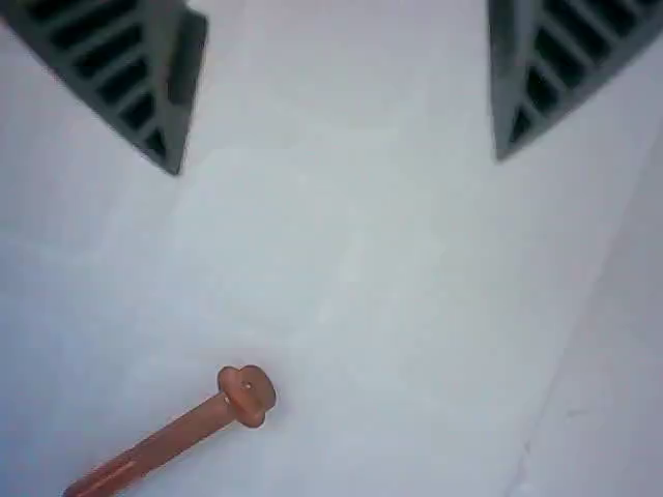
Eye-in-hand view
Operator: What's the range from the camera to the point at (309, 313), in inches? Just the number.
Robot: 9.5
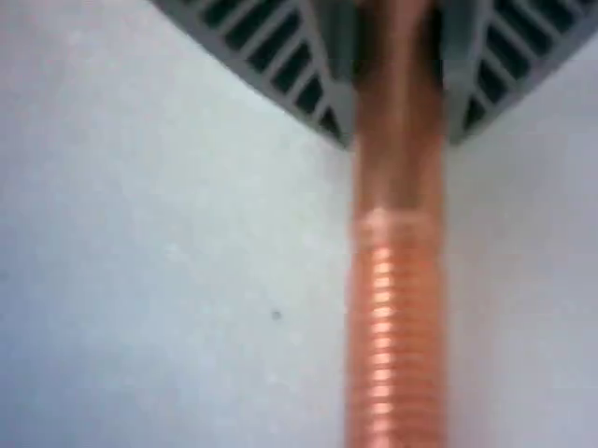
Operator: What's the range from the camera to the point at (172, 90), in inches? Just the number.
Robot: 3.8
